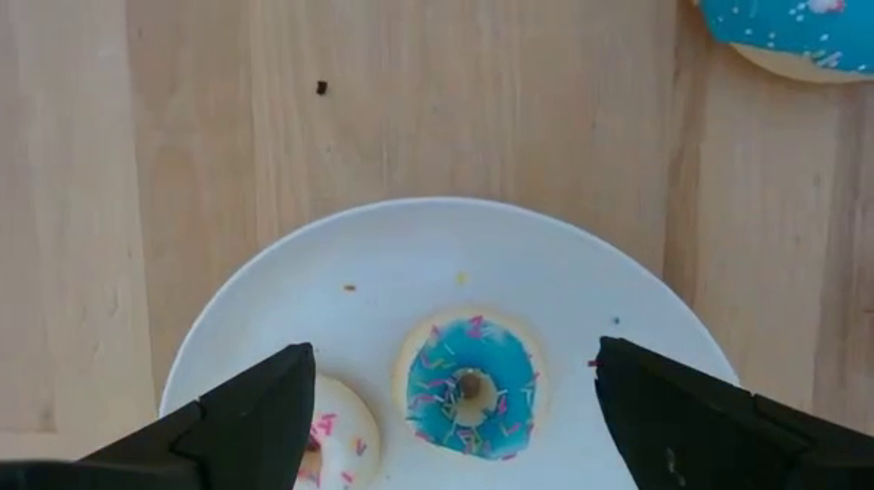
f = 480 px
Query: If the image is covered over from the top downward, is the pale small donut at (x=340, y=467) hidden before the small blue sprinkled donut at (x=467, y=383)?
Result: no
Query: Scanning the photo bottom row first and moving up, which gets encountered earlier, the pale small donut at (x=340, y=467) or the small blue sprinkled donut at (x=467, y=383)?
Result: the pale small donut
